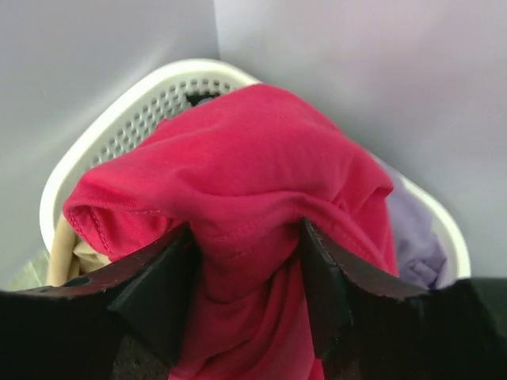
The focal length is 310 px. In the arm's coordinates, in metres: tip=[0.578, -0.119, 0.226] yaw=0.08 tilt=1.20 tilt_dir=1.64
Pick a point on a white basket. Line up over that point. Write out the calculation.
White basket: pixel (155, 98)
Spot straight below the gripper: (248, 226)
Error right in the image ≈ -0.099 m
Error up in the image ≈ 0.156 m
Image right, in the arm's axes = (cos(yaw), sin(yaw)) = (cos(0.08), sin(0.08)) = (0.997, 0.080)
Image up, in the arm's axes = (-sin(yaw), cos(yaw)) = (-0.080, 0.997)
Move = error right × image right + error up × image up = -0.099 × (0.997, 0.080) + 0.156 × (-0.080, 0.997) = (-0.111, 0.148) m
New position = tip + move = (0.578, -0.119) + (-0.111, 0.148) = (0.467, 0.029) m
Distance to move = √((-0.111)² + 0.148²) = 0.185 m
Lined up already (within 0.02 m)? 0.185 ≥ 0.02, so no
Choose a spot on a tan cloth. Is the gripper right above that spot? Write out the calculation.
Tan cloth: pixel (73, 257)
Spot straight below the gripper: (248, 226)
Error right in the image ≈ -0.126 m
Error up in the image ≈ -0.007 m
Image right, in the arm's axes = (cos(yaw), sin(yaw)) = (cos(0.08), sin(0.08)) = (0.997, 0.080)
Image up, in the arm's axes = (-sin(yaw), cos(yaw)) = (-0.080, 0.997)
Move = error right × image right + error up × image up = -0.126 × (0.997, 0.080) + (-0.007) × (-0.080, 0.997) = (-0.125, -0.017) m
New position = tip + move = (0.578, -0.119) + (-0.125, -0.017) = (0.453, -0.136) m
Distance to move = √((-0.125)² + (-0.017)²) = 0.126 m
Lined up (within 0.02 m)? 0.126 ≥ 0.02, so no
